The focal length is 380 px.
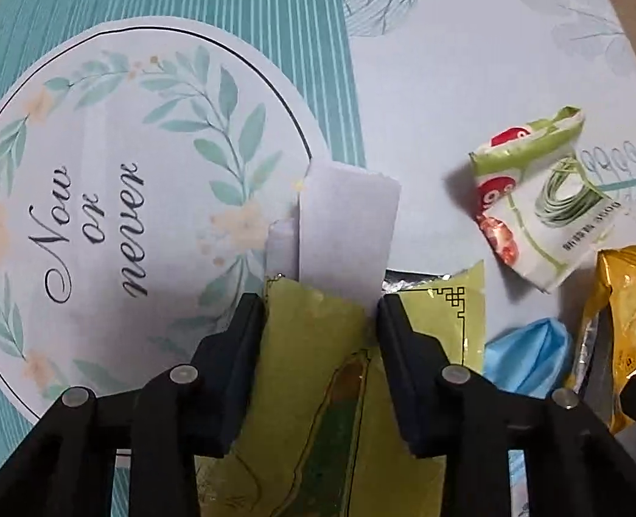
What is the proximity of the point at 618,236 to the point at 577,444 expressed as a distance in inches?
5.42

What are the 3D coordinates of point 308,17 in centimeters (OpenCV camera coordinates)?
(-0.5, -11.0, 14.7)

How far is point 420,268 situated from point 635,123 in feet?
0.518

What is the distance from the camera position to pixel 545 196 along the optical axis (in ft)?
0.449

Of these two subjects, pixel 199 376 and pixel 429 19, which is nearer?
pixel 199 376

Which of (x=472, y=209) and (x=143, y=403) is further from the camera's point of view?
(x=472, y=209)

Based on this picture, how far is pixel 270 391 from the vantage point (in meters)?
0.105

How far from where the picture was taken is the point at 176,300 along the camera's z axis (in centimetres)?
14.4

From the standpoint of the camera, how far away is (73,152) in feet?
0.475

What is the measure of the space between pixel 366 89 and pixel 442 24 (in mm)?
56

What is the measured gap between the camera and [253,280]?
143mm

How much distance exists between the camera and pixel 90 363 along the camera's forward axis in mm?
142

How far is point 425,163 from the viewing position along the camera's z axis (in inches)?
5.71

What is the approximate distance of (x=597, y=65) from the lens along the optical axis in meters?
0.146

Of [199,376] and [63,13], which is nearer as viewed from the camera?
[199,376]

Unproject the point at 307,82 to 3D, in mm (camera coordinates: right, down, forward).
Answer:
(-5, -74, 146)

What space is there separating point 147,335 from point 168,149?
0.078 meters

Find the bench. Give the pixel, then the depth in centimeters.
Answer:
[454,22], 14.7 centimeters

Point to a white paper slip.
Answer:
[348,235]
